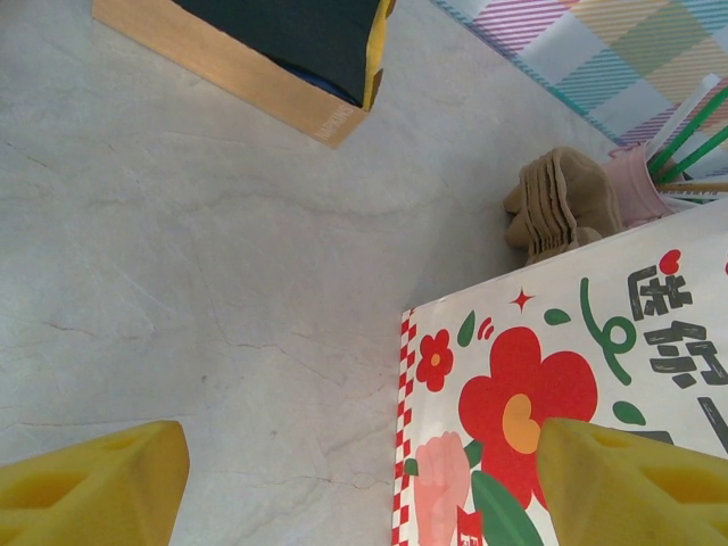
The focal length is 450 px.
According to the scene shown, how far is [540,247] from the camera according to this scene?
45.0 centimetres

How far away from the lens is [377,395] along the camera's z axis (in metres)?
0.356

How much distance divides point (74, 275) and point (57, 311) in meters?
0.023

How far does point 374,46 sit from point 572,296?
0.309 m

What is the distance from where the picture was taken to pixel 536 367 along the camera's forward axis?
24.9 centimetres

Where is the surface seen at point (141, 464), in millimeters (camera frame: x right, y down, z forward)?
(-37, 32, 75)

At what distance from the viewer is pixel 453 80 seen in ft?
1.751

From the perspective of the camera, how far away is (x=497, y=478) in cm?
25.3

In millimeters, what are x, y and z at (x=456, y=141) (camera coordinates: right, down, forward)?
(112, -150, 504)

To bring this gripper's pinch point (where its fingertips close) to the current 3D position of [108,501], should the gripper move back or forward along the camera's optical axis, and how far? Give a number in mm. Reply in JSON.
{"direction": "back", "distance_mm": 27}

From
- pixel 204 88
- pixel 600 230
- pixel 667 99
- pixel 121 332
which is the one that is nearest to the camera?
pixel 121 332

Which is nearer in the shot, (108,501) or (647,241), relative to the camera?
(108,501)

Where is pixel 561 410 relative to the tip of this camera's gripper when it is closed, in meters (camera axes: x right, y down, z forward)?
(0.104, 0.034, 0.135)

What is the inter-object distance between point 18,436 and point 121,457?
8.62 inches

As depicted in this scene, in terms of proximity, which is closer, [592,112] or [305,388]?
[305,388]

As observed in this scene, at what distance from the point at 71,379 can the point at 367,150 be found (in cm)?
30.3

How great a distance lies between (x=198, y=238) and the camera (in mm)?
314

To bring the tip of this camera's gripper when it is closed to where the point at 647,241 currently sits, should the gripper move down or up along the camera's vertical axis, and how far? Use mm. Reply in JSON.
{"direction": "up", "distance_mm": 51}

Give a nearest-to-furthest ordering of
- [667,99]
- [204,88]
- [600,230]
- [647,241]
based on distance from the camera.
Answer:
[647,241]
[204,88]
[600,230]
[667,99]

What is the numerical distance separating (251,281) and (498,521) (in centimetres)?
21.9

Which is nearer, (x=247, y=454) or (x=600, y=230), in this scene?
(x=247, y=454)

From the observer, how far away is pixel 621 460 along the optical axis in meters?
0.070

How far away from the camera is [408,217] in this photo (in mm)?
430

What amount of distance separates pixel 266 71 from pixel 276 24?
0.046 m

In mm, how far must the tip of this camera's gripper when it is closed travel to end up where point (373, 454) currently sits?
268

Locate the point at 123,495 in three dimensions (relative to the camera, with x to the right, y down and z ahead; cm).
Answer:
(-3.7, 3.5, 7.0)

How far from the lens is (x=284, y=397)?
0.316m
